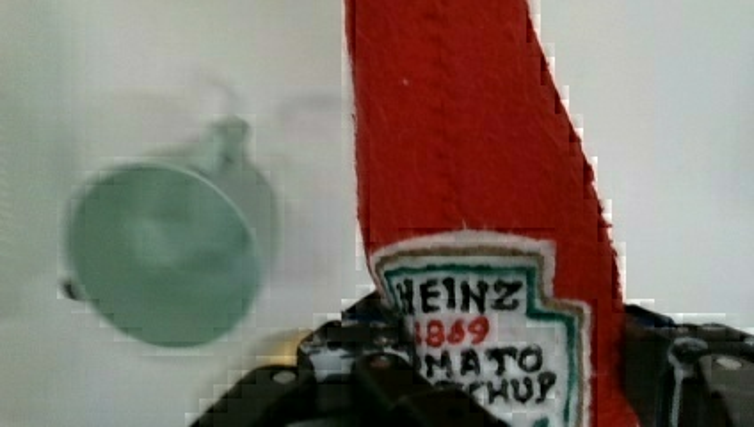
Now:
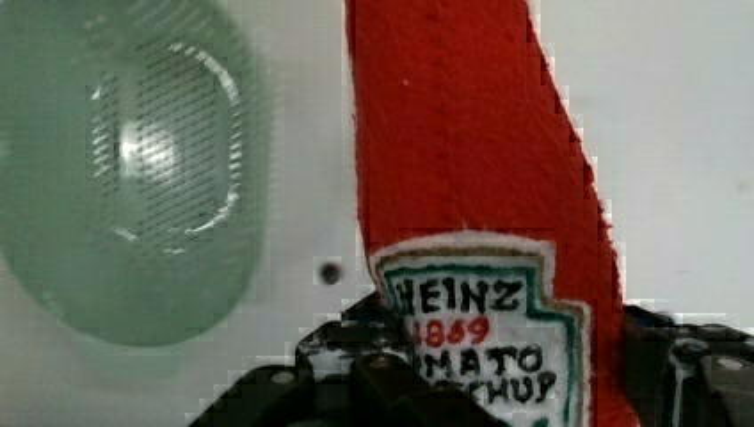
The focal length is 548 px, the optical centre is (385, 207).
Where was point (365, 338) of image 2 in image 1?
on the gripper
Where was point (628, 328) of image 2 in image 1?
on the gripper
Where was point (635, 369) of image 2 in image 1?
on the gripper
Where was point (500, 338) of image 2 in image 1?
moved
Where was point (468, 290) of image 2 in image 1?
moved
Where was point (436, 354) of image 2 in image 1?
moved
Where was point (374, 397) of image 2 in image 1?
on the gripper
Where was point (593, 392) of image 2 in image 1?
moved
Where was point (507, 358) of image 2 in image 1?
moved
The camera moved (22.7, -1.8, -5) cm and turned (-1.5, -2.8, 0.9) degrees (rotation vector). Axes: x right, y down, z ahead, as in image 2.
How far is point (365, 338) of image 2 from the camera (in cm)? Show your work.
Same point in image 1: it moves with the camera, so can't triangulate
Depth: about 12.1 cm
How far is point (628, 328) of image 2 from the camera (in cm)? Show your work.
Same point in image 1: it moves with the camera, so can't triangulate
Depth: about 13.5 cm
